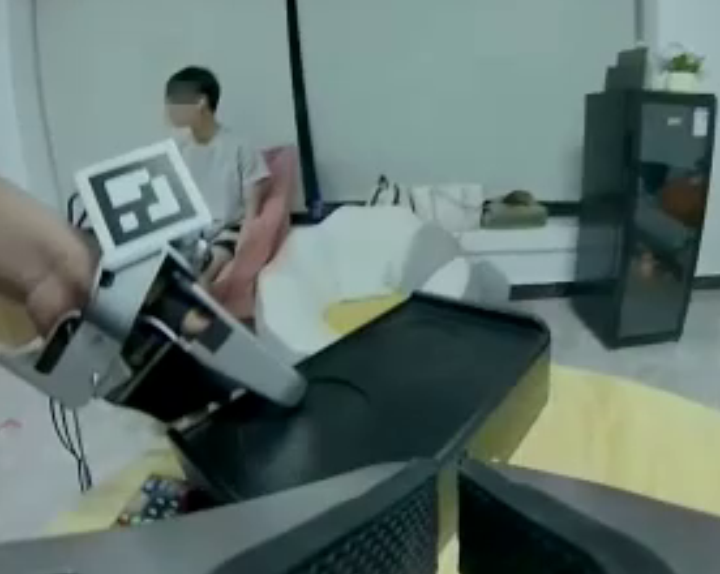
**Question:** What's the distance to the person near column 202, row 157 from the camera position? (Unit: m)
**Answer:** Estimated at 1.60 m.

